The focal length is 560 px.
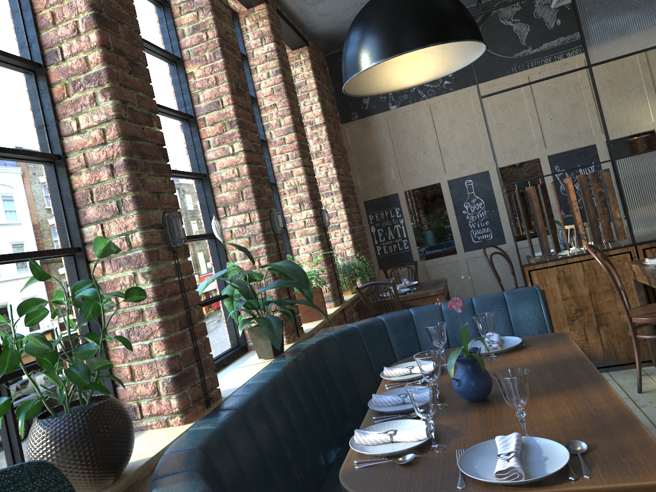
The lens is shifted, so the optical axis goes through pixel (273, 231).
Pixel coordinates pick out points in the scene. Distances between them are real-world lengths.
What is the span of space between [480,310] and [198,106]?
6.38ft

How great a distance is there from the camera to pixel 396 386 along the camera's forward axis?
2.38 metres

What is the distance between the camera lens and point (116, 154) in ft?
6.50

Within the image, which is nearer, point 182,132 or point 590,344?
point 182,132

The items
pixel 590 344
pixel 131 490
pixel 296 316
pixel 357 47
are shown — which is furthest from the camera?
pixel 590 344

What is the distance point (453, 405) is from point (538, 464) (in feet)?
1.91

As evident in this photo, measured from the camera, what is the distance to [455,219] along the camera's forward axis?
231 inches

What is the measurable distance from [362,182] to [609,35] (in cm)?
278

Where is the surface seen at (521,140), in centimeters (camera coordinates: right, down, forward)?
(246, -91, 564)

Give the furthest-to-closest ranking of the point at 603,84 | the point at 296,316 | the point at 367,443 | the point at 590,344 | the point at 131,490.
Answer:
1. the point at 603,84
2. the point at 590,344
3. the point at 296,316
4. the point at 367,443
5. the point at 131,490

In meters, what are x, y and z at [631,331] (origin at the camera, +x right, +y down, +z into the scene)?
(2.18, 0.61, 3.44)

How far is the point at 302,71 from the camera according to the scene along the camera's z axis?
5.50 meters

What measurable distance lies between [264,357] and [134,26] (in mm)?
1616

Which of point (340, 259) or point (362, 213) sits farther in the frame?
point (362, 213)

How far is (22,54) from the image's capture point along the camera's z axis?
202 cm

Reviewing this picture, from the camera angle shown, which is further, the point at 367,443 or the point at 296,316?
the point at 296,316

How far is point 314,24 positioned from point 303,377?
3.74 m

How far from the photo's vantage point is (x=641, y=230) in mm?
3834

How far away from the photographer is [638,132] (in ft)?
17.4

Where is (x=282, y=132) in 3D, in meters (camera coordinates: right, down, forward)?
(0.06, -0.75, 4.32)

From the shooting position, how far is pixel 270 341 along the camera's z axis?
2.74 metres

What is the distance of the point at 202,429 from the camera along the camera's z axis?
1.83 meters

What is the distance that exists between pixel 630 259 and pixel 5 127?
389cm
